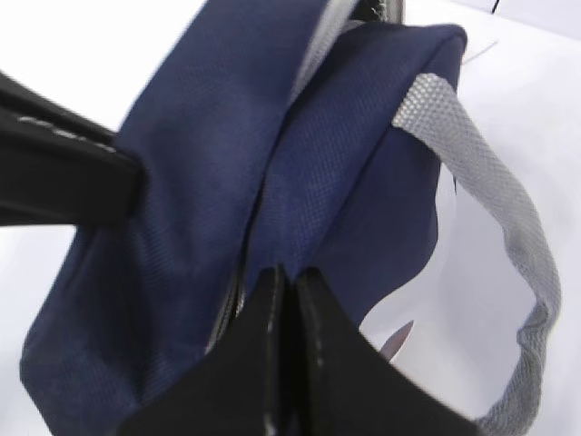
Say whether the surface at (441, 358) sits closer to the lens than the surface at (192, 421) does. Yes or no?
No.
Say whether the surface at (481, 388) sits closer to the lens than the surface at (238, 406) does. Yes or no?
No.
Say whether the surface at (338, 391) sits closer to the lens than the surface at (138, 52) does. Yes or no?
Yes.
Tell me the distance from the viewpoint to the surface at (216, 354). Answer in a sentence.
It's roughly 7.8 cm from the lens.
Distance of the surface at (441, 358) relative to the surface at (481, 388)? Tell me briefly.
About 3.2 cm.
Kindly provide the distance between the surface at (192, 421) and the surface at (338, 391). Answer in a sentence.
I'd say 2.1 cm.
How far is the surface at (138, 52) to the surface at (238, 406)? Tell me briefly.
Close to 50.4 cm.
